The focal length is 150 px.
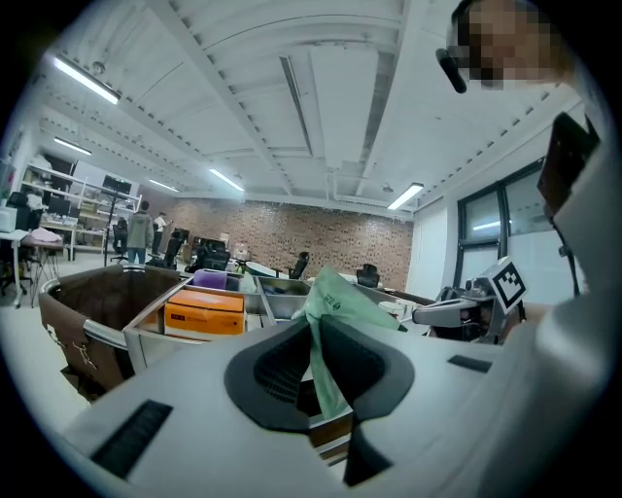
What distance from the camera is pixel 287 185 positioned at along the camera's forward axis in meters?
3.449

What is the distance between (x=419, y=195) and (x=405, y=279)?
2137 millimetres

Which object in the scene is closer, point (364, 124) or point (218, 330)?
point (218, 330)

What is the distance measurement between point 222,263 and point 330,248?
2509 mm

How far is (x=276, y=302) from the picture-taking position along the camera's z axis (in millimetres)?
396

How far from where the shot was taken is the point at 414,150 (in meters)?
1.673

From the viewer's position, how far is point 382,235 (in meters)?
3.585

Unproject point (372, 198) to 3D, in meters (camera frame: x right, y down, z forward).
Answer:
(1.540, -1.244, 3.493)

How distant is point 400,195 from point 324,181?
1650 mm

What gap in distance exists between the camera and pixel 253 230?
149.96 inches

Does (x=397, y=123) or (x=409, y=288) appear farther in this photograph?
(x=409, y=288)

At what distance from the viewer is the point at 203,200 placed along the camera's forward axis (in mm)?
3815

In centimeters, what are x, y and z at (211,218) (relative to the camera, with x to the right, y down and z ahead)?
(-297.7, -86.0, 378.4)

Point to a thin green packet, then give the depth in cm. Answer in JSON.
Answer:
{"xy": [335, 304], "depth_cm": 10.9}

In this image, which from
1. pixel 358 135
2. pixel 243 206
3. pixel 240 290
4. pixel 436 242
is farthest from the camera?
pixel 243 206

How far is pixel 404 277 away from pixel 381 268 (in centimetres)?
69.7

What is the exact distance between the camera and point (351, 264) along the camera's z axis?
3.635 meters

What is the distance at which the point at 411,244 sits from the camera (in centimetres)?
347.5
